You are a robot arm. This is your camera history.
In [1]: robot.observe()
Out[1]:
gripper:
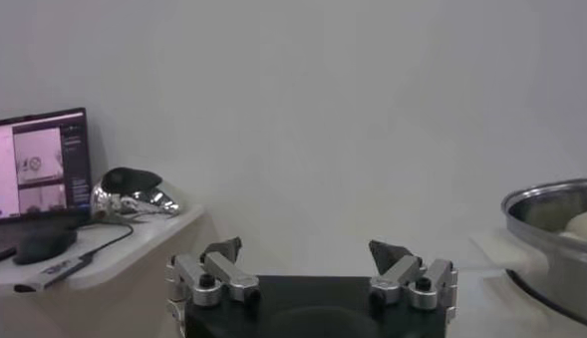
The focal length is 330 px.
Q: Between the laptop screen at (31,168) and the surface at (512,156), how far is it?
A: Roughly 1.064 meters
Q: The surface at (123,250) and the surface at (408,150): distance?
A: Roughly 0.550 meters
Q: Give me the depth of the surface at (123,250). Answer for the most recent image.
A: Roughly 0.486 meters
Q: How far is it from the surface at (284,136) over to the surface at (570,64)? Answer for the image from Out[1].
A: Roughly 0.572 meters
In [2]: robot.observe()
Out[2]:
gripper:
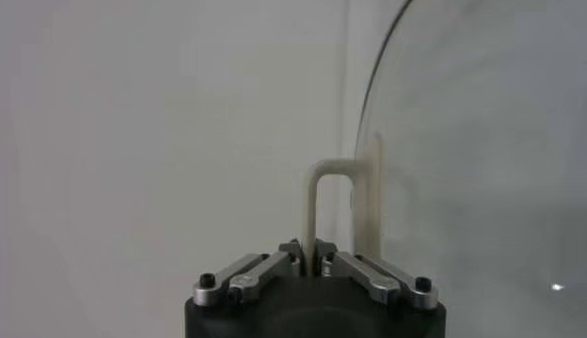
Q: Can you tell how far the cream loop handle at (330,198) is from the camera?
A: Roughly 0.561 meters
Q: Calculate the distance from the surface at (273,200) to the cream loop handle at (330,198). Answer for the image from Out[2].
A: Roughly 0.097 meters
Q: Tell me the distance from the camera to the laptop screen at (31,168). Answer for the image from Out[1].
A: Roughly 0.768 meters
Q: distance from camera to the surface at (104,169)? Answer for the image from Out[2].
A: Roughly 0.544 meters
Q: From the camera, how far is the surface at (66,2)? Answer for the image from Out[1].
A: Roughly 0.763 meters
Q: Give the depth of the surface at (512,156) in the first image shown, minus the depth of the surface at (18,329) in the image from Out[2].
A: 0.124 meters
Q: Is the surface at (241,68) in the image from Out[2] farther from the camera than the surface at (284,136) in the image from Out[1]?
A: No
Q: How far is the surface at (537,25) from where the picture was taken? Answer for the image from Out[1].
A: Roughly 0.629 meters
